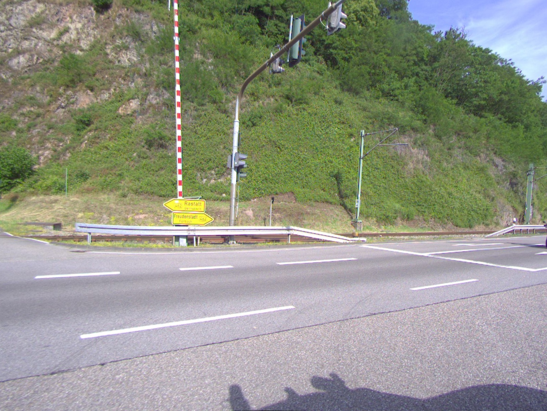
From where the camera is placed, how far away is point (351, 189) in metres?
31.0

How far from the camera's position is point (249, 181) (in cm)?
2917

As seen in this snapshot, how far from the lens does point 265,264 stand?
8856mm

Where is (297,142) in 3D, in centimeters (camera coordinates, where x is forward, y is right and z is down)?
(3417, 242, -608)

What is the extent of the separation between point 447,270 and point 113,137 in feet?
95.3

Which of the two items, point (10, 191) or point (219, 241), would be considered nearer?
point (219, 241)

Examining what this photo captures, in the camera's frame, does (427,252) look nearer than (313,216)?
Yes

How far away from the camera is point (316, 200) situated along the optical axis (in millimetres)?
29298

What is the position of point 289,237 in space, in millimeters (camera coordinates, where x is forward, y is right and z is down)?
(16502, 780, 1497)

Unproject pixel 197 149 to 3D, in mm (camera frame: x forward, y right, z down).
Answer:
(28899, -6593, -4632)

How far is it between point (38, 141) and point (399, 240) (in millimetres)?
31775

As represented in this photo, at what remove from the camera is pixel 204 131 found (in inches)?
1215

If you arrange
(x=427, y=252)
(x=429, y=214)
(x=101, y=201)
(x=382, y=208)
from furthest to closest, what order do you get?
1. (x=429, y=214)
2. (x=382, y=208)
3. (x=101, y=201)
4. (x=427, y=252)

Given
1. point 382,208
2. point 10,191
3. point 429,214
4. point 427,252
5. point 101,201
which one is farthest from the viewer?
point 429,214

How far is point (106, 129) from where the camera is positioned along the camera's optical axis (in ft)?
103

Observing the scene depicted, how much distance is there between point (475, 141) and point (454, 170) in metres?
7.69

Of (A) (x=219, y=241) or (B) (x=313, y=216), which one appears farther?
(B) (x=313, y=216)

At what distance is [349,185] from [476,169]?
22.0 m

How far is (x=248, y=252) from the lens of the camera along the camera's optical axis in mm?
10991

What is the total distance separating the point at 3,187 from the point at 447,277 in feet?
95.7

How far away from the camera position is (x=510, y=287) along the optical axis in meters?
7.09

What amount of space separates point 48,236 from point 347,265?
1160cm

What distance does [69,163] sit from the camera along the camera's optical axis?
2698 centimetres
